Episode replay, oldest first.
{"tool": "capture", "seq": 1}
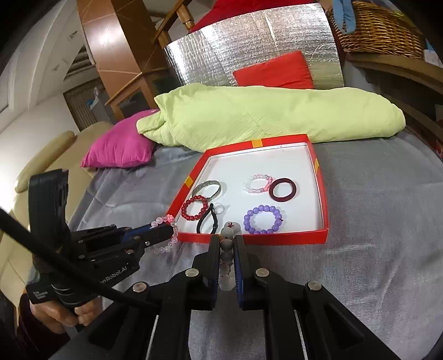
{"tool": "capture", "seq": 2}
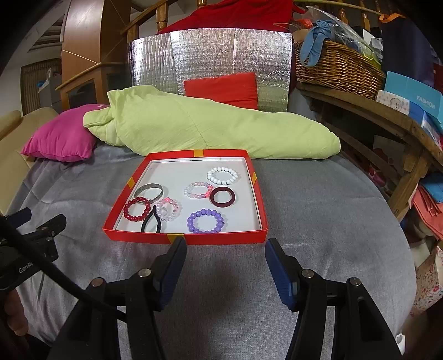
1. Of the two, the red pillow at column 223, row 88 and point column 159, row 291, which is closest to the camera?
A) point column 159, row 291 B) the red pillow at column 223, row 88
A
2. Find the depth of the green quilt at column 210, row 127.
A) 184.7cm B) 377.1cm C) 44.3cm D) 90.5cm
C
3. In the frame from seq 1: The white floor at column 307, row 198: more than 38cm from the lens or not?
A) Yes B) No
B
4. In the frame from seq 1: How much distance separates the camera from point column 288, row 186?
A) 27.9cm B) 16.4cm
A
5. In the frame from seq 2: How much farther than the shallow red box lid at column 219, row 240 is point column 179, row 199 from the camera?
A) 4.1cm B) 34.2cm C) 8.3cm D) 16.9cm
C
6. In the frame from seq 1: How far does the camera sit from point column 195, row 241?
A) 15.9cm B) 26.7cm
B
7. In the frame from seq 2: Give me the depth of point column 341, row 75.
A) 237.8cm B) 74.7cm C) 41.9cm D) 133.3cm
C
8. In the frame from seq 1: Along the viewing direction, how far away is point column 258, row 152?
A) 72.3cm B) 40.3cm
B
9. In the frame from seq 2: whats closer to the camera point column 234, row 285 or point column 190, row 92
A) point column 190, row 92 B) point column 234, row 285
B
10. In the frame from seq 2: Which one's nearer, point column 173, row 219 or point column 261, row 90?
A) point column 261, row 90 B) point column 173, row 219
B
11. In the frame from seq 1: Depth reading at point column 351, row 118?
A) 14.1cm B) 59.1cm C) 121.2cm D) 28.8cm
D
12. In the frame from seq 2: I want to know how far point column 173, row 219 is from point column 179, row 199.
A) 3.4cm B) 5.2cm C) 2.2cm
B
